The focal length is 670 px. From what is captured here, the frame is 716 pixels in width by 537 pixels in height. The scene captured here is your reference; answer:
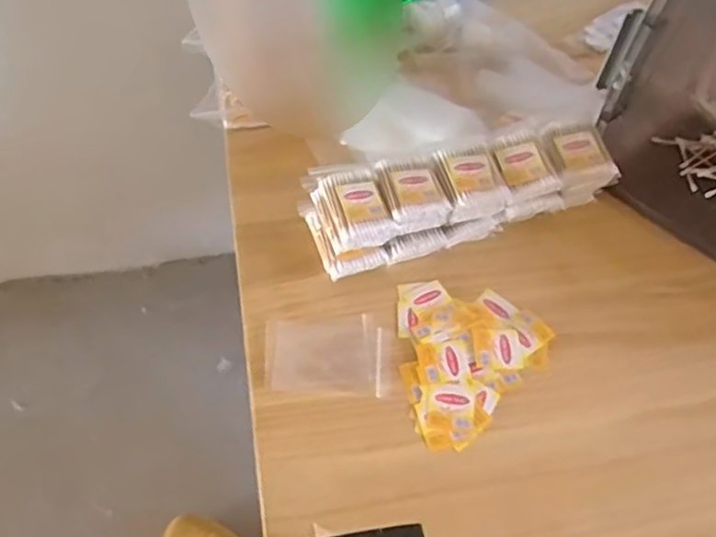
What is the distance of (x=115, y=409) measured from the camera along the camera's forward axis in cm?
109.0

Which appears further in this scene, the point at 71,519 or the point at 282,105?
the point at 71,519

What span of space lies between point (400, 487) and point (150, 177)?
1.398 m

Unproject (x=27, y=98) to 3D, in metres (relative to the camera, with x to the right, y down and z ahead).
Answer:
(-0.806, -0.413, 1.637)

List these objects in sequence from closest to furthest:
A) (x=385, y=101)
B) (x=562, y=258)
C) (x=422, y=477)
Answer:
(x=422, y=477) < (x=562, y=258) < (x=385, y=101)

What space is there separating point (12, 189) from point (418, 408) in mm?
1470

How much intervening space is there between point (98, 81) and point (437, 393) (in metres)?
1.404

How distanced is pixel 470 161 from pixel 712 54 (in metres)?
0.370

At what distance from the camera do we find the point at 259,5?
674mm

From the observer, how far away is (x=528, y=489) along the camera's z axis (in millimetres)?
546

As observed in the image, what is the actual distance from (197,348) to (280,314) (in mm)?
571

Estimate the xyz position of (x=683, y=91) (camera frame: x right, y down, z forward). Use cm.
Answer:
(39.0, -21.2, 80.4)

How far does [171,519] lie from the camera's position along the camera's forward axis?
3.112 feet

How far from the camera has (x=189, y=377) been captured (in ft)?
3.733

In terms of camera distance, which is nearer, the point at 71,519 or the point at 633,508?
the point at 633,508

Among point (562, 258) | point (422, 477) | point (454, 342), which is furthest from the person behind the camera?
point (562, 258)

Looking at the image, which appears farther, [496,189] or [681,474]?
[496,189]

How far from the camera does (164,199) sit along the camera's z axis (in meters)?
1.776

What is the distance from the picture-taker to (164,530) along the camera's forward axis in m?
0.938

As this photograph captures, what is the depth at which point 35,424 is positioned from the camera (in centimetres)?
107.4

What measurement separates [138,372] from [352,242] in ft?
2.151

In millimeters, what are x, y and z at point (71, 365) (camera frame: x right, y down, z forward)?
(-480, 162, 1124)

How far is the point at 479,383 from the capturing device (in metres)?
0.586
